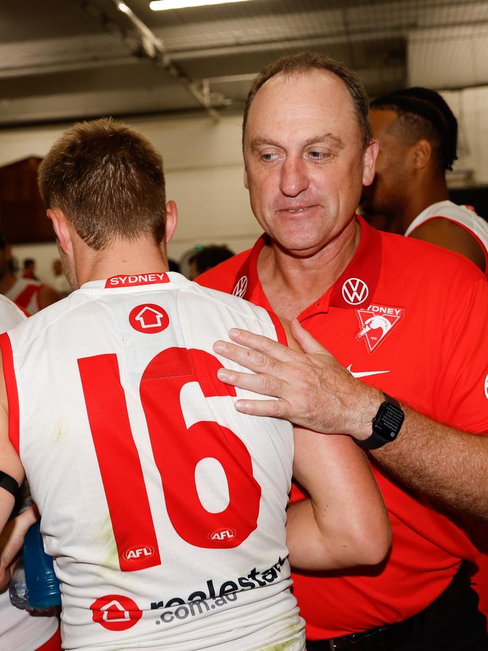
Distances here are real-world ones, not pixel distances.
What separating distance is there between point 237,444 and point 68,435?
31 cm

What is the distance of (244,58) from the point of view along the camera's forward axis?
10562 millimetres

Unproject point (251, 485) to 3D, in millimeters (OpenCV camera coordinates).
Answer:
(15, 305, 1264)

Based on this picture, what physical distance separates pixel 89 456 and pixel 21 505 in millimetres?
456

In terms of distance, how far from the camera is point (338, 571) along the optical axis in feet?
5.51

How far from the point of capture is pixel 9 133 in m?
14.8

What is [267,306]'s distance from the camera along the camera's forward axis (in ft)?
6.46

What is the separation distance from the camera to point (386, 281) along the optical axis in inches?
71.7

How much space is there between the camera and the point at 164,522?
1211mm

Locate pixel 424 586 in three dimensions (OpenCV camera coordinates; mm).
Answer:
(463, 671, 1705)

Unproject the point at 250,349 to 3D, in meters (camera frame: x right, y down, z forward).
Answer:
(0.01, 0.05, 1.32)

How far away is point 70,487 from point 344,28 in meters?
9.23

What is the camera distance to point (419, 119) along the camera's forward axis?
3184 millimetres

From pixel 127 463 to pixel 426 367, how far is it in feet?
2.74

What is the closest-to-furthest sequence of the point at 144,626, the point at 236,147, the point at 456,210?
the point at 144,626
the point at 456,210
the point at 236,147

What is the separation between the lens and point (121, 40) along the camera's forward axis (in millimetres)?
9688

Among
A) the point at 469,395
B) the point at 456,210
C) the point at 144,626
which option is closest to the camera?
the point at 144,626

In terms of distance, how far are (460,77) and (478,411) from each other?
10600 millimetres

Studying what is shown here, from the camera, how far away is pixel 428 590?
170cm

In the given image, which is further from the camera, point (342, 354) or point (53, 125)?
point (53, 125)

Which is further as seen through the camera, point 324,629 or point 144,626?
point 324,629

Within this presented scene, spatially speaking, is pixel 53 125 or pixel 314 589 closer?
pixel 314 589

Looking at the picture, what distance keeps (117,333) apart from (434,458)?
78cm
